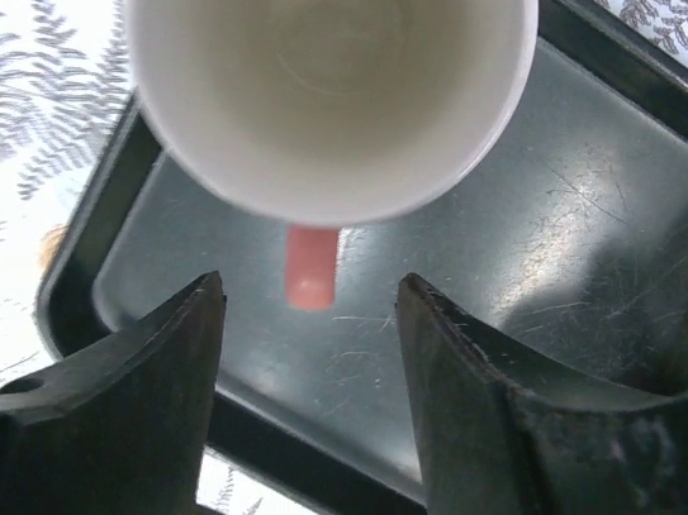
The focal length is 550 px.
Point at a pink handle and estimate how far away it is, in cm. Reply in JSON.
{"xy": [312, 242], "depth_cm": 13.7}
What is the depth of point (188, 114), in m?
0.122
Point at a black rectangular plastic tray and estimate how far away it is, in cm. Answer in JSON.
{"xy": [629, 237], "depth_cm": 22.2}
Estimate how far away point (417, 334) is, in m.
0.123
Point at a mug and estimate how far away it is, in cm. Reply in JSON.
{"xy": [335, 22], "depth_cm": 20.2}
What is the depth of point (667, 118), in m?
0.201
